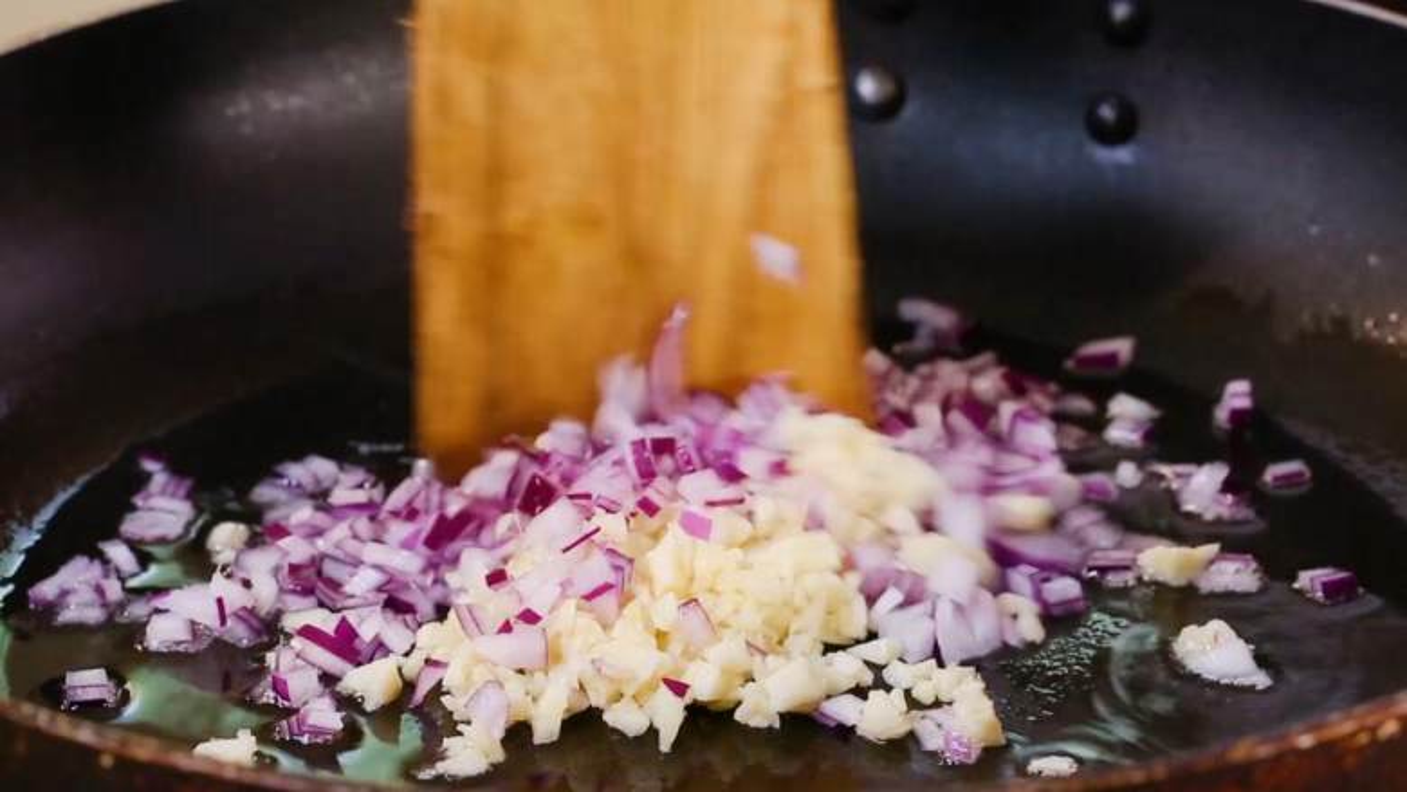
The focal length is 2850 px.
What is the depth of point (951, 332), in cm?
46.5
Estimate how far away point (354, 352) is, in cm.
46.1
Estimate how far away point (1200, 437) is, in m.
0.438
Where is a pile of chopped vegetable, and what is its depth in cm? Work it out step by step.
Location: (697, 561)
Opposite edges: (38, 607), (1310, 480)
Span in pixels = √((1310 - 38)² + (607 - 480)²) = 1278 px
Physical span ≈ 18.0 cm
Distance = focal length · physical span / span in pixels = 2850 · 18.0 / 1278 = 40.1 cm
